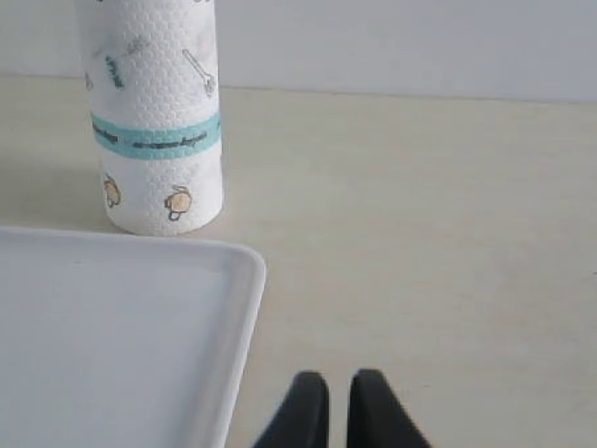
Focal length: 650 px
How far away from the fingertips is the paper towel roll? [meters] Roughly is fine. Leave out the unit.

0.32

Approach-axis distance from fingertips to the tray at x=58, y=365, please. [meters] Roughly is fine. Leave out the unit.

0.20

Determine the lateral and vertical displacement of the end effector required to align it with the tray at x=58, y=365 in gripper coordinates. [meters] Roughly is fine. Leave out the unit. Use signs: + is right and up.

[-0.15, -0.11]

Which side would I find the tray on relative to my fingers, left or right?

left

